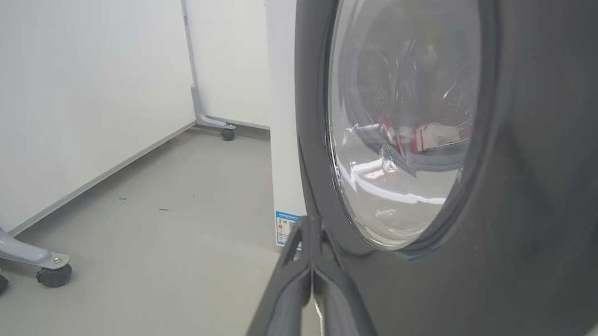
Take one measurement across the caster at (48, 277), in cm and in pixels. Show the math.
Physical span: about 6.6 cm
Opposite edges: (37, 279), (70, 274)
Apparent span = sqrt((70 - 37)^2 + (279 - 274)^2) = 33 px
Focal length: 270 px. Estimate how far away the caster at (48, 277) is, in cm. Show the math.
Distance from the camera = focal length * physical span / apparent span = 270 * 6.6 / 33 = 54.0 cm
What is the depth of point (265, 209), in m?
0.847
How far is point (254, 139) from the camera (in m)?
1.300
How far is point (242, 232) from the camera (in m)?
0.758
